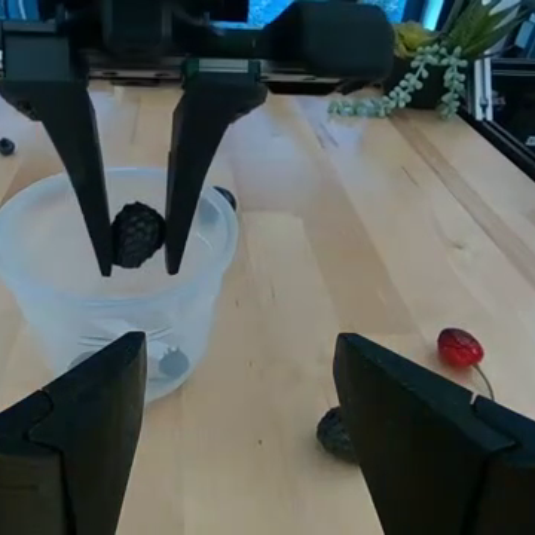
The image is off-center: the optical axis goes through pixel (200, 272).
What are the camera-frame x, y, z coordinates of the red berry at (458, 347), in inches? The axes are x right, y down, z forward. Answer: (5.5, 1.6, 10.2)
